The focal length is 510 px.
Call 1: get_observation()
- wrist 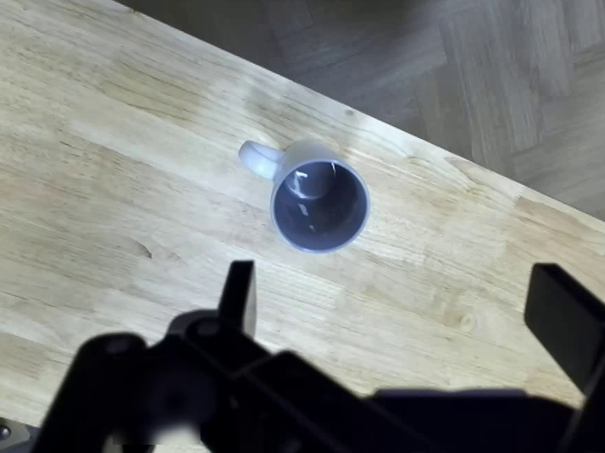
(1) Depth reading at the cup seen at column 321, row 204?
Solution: 0.533 m
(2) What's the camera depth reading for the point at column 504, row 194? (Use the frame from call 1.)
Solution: 0.571 m
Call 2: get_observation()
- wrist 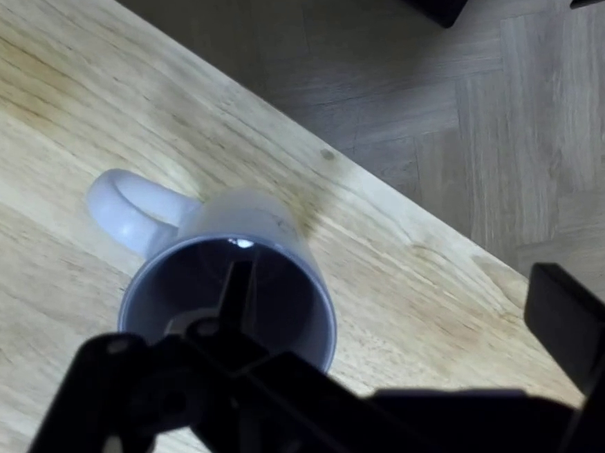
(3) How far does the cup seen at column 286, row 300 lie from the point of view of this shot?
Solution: 0.281 m
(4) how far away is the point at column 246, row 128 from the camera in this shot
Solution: 0.302 m
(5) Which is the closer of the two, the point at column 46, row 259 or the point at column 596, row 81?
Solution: the point at column 46, row 259
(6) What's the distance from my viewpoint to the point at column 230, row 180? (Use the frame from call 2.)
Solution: 0.310 m
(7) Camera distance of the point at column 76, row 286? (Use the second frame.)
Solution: 0.321 m
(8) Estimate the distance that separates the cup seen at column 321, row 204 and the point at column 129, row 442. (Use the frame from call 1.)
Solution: 0.447 m
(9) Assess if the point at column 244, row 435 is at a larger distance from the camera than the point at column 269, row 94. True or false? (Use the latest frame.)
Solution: false
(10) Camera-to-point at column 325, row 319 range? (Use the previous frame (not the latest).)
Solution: 0.611 m
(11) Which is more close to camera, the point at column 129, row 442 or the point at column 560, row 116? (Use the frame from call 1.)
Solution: the point at column 129, row 442
